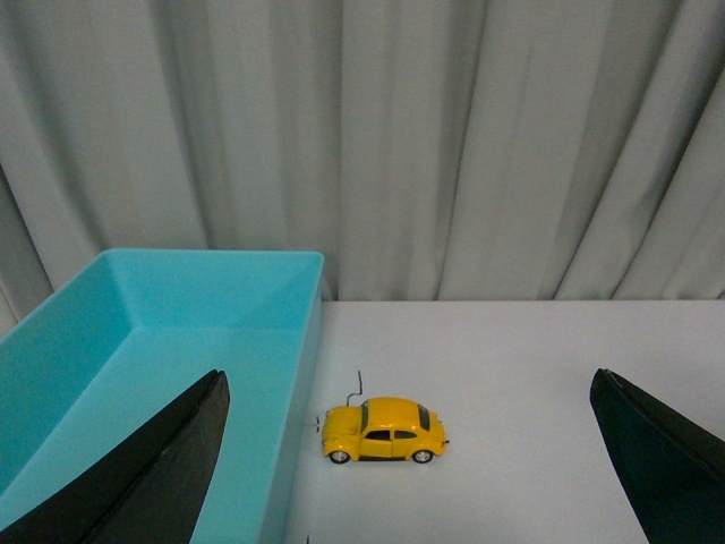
I want to know how far the spot at (446, 120) is from the camera. [centimeters] Tell me briefly.
It's 45.4 cm away.
is the spot at (77, 180) further away than 30 cm from cam
Yep
I'd like the distance from the camera to the spot at (663, 213). [centimeters] Tell me briefly.
50.4 cm.
what is distance of the spot at (338, 243) to the camera
[centimeters] Tell me briefly.
Estimated at 53.0 cm.
Does the spot at (135, 241) lie beyond 20 cm of the camera?
Yep
Distance of the spot at (313, 86) from the lens, in centimeters? Tell me briefly.
It's 42.8 cm away.
What's the range from the camera to the spot at (398, 324), in centimeters? Tell me briefly.
Roughly 54.3 cm.
